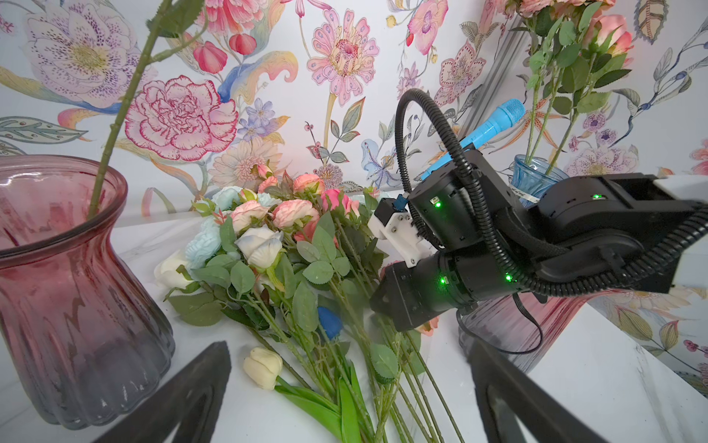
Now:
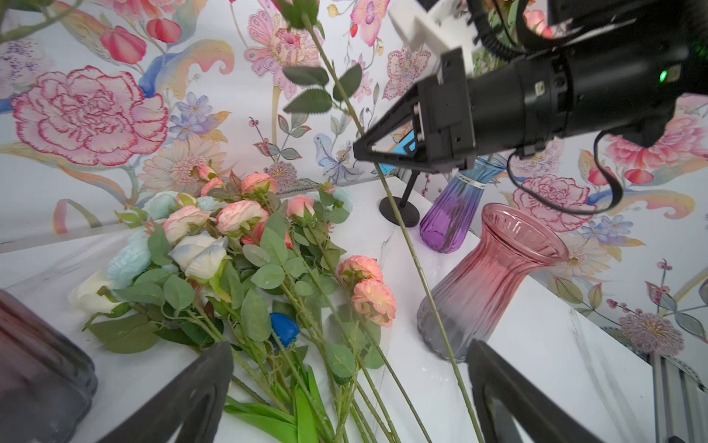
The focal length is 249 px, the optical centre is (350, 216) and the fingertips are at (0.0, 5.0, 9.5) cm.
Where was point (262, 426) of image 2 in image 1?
[308, 410]
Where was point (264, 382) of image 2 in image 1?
[311, 369]
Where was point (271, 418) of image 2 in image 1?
[318, 403]
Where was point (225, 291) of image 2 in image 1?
[279, 280]
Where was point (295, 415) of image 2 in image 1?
[339, 405]
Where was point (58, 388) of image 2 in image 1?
[150, 345]
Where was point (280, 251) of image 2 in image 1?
[330, 249]
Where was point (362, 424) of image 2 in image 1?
[401, 426]
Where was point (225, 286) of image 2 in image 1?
[280, 276]
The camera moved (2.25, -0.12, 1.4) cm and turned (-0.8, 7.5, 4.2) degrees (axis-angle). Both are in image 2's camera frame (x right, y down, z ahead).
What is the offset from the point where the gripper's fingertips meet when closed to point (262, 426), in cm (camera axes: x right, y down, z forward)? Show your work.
In image 1: (308, 410)
Lens distortion: small
Corrected for the turn = (308, 410) rotated by (0.8, -7.5, -4.2) degrees = (289, 413)
Parallax in x = 289 - 262 = 27 px
Pixels from centre = 289 - 350 = -61 px
Depth = (focal length * move right - pixels from centre * move ahead) / parallax = (249 * 2.25 - (-61) * 1.4) / 27 = (560.25 - (-85.4)) / 27 = 645.65 / 27 = 23.9 cm
Right of the camera ≈ -8.5 cm
Down from the camera ≈ 19.0 cm
Offset = (right, down, depth) - fingertips = (-8.5, 19.0, 23.9) - (0.0, 5.0, 9.5) = (-8.5, 14.0, 14.4) cm
Between the fingers? no
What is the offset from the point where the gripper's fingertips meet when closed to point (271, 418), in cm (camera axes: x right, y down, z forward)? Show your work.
In image 1: (318, 403)
Lens distortion: small, but non-square pixels can throw off triangulation
Estimated depth ≈ 24.5 cm
Right of the camera ≈ -7.8 cm
Down from the camera ≈ 18.7 cm
Offset = (right, down, depth) - fingertips = (-7.8, 18.7, 24.5) - (0.0, 5.0, 9.5) = (-7.8, 13.7, 15.0) cm
Between the fingers? no
